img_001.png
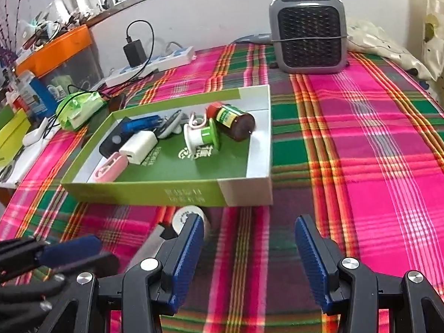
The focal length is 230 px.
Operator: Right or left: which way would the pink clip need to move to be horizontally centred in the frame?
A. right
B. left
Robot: A
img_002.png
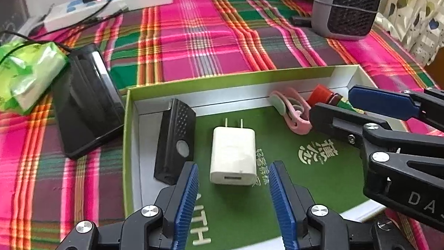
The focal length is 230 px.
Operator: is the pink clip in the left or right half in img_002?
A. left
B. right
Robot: B
